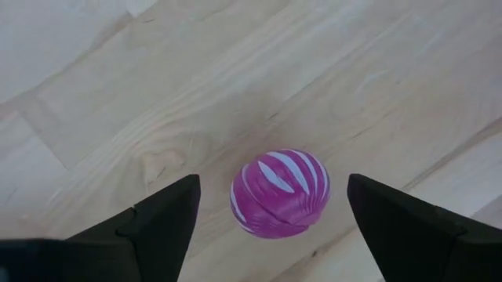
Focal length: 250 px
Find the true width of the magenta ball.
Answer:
Measured across, the magenta ball comes to 5.0 cm.
